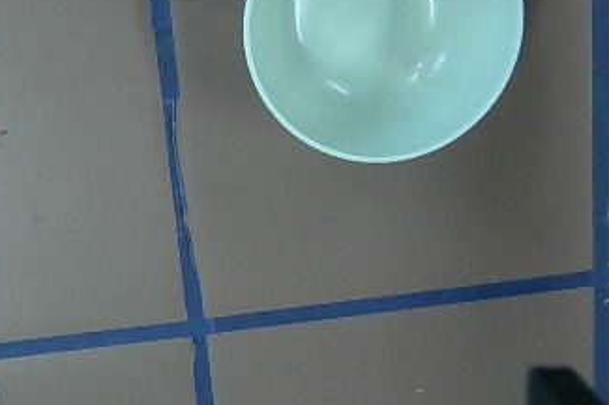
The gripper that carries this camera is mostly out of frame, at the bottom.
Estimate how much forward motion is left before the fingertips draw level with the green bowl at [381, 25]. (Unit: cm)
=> 31.6 cm
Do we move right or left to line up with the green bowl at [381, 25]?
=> Right
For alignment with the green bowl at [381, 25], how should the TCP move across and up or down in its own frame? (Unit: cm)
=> 8.9 cm to the right; 5.1 cm up
